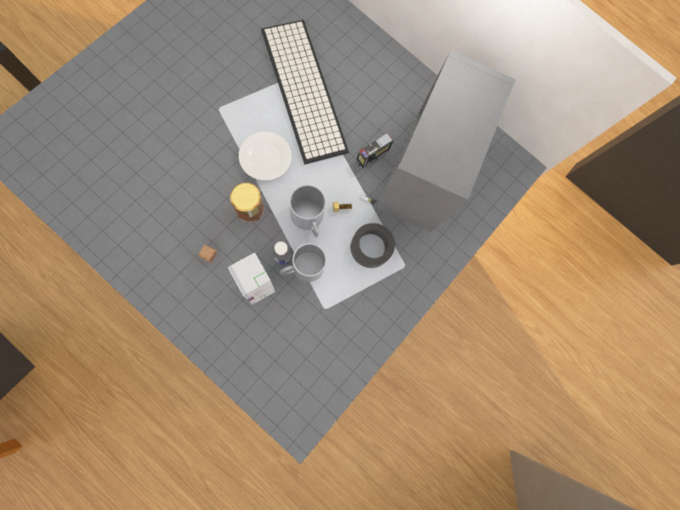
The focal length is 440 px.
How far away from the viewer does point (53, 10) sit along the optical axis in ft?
6.859

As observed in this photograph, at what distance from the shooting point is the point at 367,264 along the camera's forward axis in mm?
1141

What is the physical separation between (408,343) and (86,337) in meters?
1.348

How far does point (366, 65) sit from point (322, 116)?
222mm

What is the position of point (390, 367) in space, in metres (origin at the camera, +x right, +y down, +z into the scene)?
(0.218, 0.486, 1.899)

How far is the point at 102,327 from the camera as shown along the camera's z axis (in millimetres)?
1823

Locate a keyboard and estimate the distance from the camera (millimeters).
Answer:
(304, 92), 1247 millimeters

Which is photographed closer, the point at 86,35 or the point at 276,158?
the point at 276,158

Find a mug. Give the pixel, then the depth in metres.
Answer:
[307,207], 1.192 metres

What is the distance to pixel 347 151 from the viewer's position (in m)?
1.226

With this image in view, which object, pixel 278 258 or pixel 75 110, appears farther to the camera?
pixel 75 110

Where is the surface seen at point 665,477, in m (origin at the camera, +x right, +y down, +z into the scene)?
(1.413, 0.966, 1.914)

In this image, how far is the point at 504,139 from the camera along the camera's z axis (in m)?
1.295

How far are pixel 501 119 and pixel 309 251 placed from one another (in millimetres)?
675

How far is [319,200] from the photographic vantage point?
3.829 feet

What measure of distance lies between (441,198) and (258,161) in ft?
1.688

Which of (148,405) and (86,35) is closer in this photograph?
(148,405)

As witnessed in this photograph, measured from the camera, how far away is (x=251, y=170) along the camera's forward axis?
1.190 m

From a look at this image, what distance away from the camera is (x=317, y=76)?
126.1 cm
